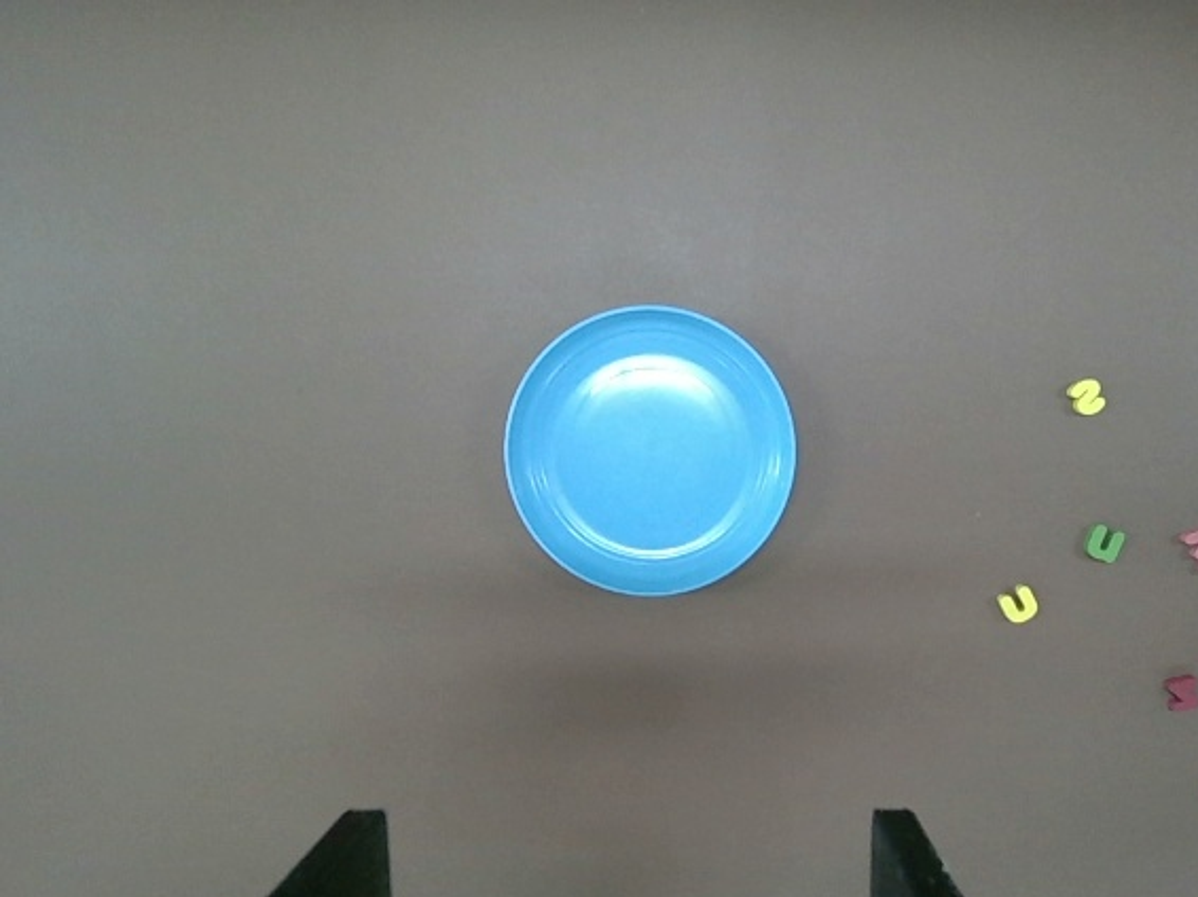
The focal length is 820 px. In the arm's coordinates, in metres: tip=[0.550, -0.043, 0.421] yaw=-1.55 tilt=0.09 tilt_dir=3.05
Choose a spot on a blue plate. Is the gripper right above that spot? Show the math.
Blue plate: pixel (650, 432)
Going straight down, the gripper lands at: (675, 498)
Error right in the image: about -0.016 m
Error up in the image: about 0.046 m
Image right, in the arm's axes = (cos(yaw), sin(yaw)) = (cos(-1.55), sin(-1.55)) = (0.021, -1.000)
Image up, in the arm's axes = (-sin(yaw), cos(yaw)) = (1.000, 0.021)
Move = error right * image right + error up * image up = -0.016 * (0.021, -1.000) + 0.046 * (1.000, 0.021) = (0.046, 0.017) m
New position = tip + move = (0.550, -0.043) + (0.046, 0.017) = (0.596, -0.026) m
Length of the move = sqrt(0.046^2 + 0.017^2) = 0.049 m
Lined up (within 0.02 m)? 0.049 >= 0.02, so no
